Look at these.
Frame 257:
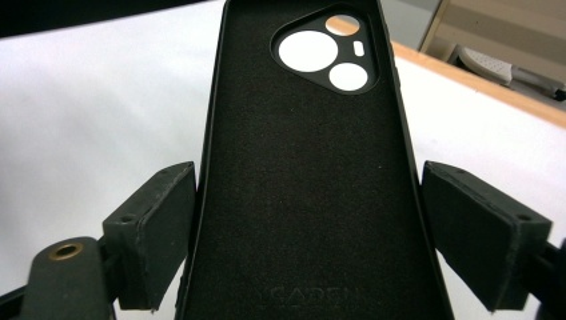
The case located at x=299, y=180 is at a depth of 9.2 cm.
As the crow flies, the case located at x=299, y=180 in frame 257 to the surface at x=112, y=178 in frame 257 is 17.0 cm.
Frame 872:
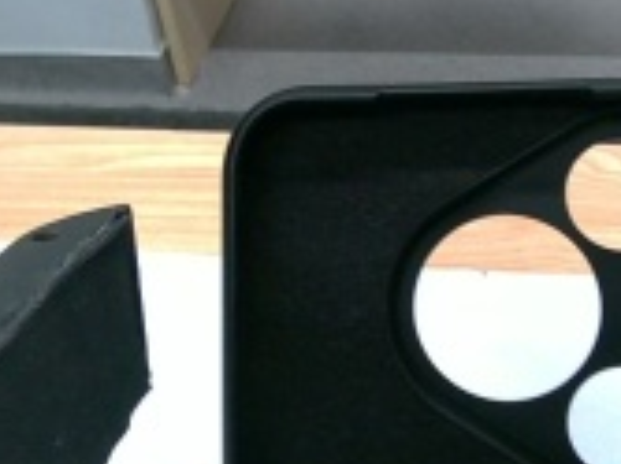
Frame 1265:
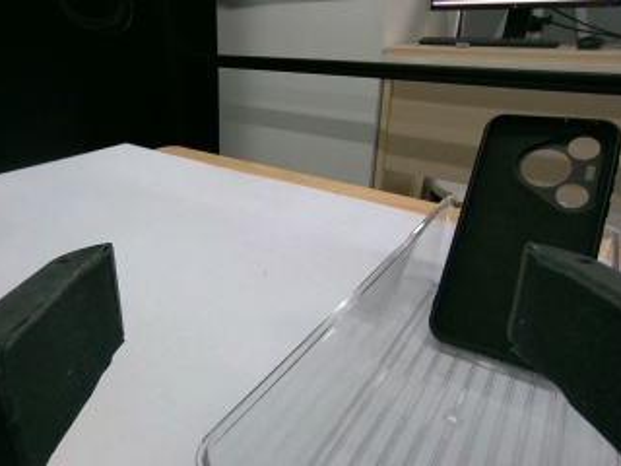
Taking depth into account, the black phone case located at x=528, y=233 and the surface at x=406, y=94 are 128.8 cm apart.
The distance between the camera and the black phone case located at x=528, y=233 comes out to 27.5 cm.
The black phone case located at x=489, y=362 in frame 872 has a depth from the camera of 23.3 cm.
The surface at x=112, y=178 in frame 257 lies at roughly 20.6 cm from the camera.
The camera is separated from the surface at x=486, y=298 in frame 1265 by 26.7 cm.
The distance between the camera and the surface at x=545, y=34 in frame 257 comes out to 104.3 cm.
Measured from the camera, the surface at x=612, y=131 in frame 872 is 11.6 cm away.
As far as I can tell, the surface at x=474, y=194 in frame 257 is 6.9 cm from the camera.
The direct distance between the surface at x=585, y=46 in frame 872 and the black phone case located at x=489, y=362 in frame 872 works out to 141.8 cm.
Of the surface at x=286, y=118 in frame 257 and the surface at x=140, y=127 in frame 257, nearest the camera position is the surface at x=286, y=118 in frame 257.
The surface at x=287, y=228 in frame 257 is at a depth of 8.4 cm.
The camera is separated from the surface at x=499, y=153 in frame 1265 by 29.9 cm.
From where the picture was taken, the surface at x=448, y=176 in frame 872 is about 12.1 cm away.
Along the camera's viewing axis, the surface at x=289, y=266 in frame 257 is 8.0 cm out.
